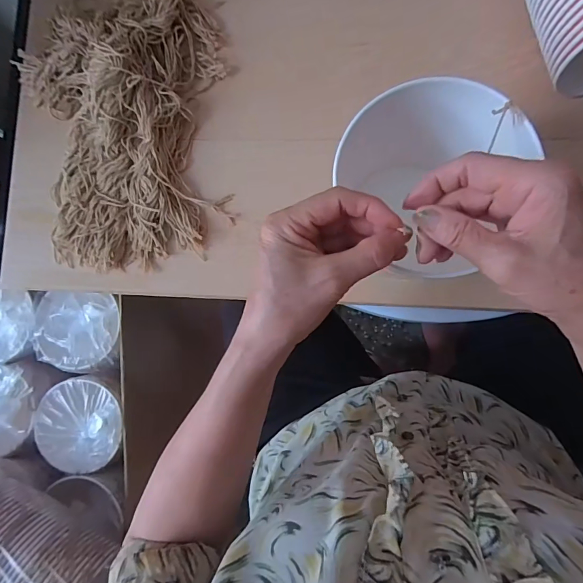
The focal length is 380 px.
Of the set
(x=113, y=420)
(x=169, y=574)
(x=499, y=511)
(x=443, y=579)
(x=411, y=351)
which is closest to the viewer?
(x=443, y=579)

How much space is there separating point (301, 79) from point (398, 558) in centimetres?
53.9

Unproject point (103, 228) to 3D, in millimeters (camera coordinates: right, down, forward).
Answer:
(-231, -77, 461)

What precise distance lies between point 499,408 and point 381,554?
292 millimetres

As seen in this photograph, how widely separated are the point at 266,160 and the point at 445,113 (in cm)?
26.7

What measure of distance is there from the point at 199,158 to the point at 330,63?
0.726 feet

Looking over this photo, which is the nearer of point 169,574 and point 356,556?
point 356,556

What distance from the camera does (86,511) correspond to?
2.175ft

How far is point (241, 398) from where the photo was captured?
271 millimetres

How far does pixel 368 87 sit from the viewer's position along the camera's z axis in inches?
20.74

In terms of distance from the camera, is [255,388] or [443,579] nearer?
[443,579]

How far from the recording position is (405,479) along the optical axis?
0.821ft

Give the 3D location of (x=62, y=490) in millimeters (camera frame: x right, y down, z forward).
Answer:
(-405, 350, 654)

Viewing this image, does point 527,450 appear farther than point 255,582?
Yes

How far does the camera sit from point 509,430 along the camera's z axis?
16.77 inches

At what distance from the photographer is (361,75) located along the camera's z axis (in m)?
0.52

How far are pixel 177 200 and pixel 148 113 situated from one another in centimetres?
10.5

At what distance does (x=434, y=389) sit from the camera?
0.45 meters

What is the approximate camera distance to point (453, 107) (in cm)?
33.4

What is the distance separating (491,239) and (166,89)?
418 millimetres

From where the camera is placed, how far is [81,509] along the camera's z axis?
66.3cm

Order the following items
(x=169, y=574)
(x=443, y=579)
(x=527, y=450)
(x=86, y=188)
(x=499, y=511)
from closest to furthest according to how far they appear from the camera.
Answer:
(x=443, y=579), (x=499, y=511), (x=169, y=574), (x=527, y=450), (x=86, y=188)

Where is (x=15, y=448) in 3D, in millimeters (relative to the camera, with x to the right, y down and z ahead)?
(-496, 282, 664)
